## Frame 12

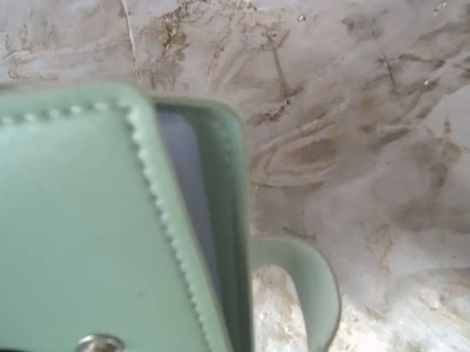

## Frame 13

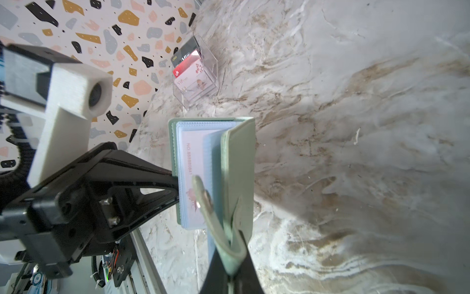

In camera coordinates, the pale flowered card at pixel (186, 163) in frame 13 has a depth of 5.6 inches.
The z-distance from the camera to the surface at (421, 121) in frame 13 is 6.2 inches.
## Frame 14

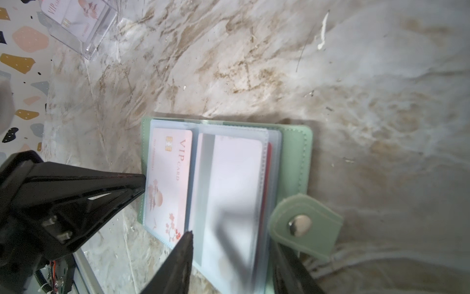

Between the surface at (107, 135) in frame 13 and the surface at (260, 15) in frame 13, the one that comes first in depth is the surface at (260, 15) in frame 13.
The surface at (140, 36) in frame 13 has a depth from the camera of 22.6 inches.
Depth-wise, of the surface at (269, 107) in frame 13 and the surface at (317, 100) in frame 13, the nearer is the surface at (317, 100) in frame 13.
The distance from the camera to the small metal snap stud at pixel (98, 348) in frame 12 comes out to 3.4 inches.
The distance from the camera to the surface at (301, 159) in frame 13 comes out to 8.2 inches.
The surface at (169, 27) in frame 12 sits 9.5 inches from the camera.
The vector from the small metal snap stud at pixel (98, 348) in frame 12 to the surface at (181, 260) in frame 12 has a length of 1.1 inches.
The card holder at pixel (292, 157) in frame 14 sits 3.7 inches from the camera.
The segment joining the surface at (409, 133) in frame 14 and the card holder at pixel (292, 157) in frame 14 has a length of 1.9 inches.
